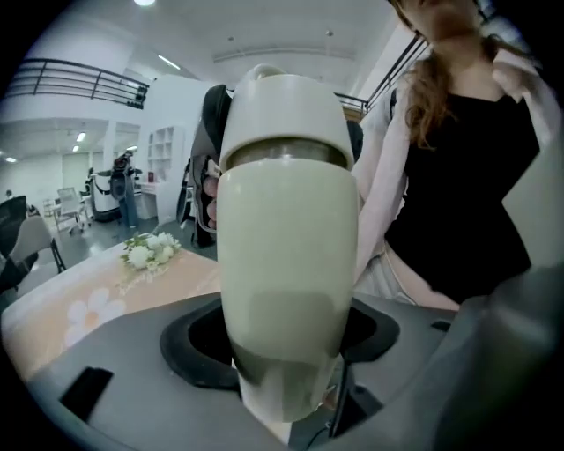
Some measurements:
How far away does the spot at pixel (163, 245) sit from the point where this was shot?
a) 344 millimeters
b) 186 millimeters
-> a) 344 millimeters
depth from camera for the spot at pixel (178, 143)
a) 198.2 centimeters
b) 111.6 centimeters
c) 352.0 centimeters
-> a) 198.2 centimeters
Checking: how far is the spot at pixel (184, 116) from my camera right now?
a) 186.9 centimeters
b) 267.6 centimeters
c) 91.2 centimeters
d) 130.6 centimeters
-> a) 186.9 centimeters
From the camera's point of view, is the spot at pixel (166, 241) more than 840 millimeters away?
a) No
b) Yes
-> a) No
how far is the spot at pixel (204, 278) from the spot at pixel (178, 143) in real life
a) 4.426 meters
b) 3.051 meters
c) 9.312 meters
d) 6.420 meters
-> b) 3.051 meters
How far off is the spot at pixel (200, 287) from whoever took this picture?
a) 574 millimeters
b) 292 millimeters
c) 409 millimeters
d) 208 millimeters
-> b) 292 millimeters
